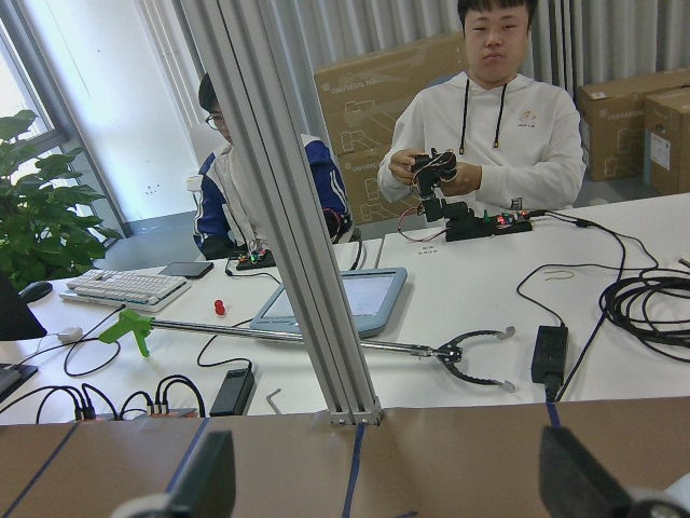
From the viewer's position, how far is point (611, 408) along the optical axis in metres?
0.588

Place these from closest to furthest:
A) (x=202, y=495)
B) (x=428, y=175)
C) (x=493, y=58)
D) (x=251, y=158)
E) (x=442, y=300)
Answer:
1. (x=202, y=495)
2. (x=251, y=158)
3. (x=442, y=300)
4. (x=428, y=175)
5. (x=493, y=58)

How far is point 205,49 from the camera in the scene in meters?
0.447

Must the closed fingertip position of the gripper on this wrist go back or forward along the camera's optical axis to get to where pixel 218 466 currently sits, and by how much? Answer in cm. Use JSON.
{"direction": "back", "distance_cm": 3.2}

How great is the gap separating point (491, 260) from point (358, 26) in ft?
8.157

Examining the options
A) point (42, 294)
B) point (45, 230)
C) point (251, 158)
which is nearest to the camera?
point (251, 158)

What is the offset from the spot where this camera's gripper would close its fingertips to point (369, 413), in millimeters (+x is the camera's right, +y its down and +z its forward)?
(16, 140, 480)

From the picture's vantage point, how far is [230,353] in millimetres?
1009

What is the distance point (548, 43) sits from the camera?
295.8 cm

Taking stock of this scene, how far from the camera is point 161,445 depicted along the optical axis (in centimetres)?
72.0

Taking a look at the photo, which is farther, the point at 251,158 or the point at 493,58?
the point at 493,58

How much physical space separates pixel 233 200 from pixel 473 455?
1283mm

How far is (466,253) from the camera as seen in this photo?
3.712 ft

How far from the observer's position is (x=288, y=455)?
25.39 inches

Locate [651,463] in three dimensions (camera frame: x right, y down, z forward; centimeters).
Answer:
(31.7, 21.3, 51.8)

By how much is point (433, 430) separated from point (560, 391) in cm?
22.1

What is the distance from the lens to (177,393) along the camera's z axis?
909 millimetres

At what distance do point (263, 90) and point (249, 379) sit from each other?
0.579 meters

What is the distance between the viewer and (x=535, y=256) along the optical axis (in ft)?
3.460

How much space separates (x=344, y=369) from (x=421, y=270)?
54.0cm

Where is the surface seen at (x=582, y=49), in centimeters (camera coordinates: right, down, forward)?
(138.5, -123.5, 294.2)

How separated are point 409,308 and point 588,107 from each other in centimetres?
243.3

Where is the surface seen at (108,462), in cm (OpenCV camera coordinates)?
(-34.2, 29.1, 71.6)

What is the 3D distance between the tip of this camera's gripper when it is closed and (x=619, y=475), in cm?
47.7

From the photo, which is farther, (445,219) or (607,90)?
(607,90)

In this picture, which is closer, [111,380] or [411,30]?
[111,380]

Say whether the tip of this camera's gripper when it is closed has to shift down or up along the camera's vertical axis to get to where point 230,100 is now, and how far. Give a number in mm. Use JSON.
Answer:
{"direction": "up", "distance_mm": 205}
